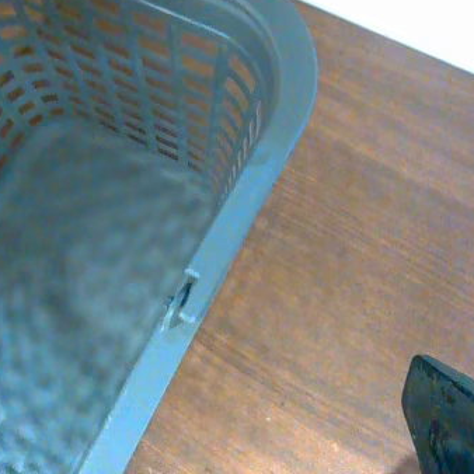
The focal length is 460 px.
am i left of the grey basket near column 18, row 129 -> No
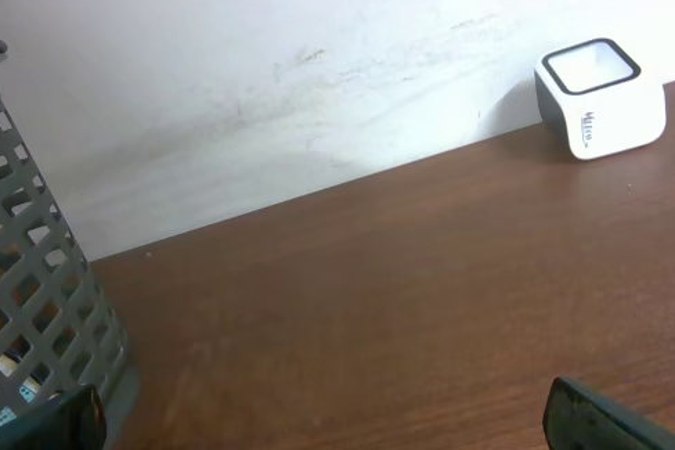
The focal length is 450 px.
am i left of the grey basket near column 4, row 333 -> No
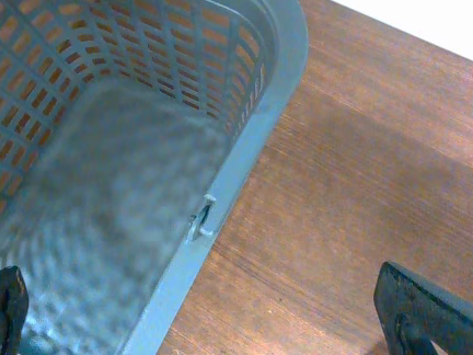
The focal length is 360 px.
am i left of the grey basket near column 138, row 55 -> No
